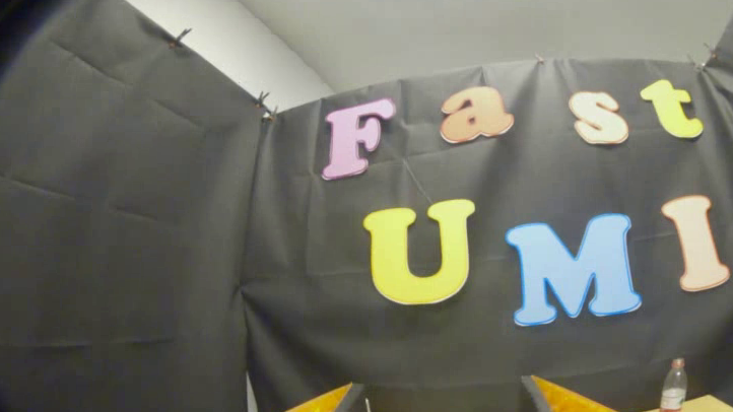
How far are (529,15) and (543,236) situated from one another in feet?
7.840

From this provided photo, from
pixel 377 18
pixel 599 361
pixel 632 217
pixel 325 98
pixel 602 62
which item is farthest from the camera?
pixel 377 18

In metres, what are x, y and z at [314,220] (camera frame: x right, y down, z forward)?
(-0.191, 0.057, 1.166)

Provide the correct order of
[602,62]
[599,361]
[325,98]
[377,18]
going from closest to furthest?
[599,361] < [602,62] < [325,98] < [377,18]

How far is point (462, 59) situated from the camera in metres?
2.662

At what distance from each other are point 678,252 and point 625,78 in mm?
812

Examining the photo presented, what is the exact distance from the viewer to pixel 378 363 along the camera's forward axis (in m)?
0.875

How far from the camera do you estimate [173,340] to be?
78.3 cm

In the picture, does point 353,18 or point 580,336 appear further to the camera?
point 353,18

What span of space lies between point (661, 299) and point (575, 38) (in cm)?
260.6

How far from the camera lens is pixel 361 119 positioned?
1317mm

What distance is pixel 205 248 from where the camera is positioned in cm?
103.5

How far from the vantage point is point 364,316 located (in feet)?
3.109

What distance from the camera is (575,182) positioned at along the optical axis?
0.841 metres

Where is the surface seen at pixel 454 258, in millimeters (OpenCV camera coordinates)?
(252, 171, 899)

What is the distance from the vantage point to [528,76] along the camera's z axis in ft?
3.512

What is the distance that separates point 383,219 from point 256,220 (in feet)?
1.703

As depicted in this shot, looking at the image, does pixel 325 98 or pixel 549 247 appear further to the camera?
pixel 325 98

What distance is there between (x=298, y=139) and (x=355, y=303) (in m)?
0.846

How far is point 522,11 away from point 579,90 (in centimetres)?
175.6

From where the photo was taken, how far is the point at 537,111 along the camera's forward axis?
0.987m

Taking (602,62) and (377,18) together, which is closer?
(602,62)

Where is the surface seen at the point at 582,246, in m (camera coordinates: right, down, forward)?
(0.604, 0.117, 0.762)
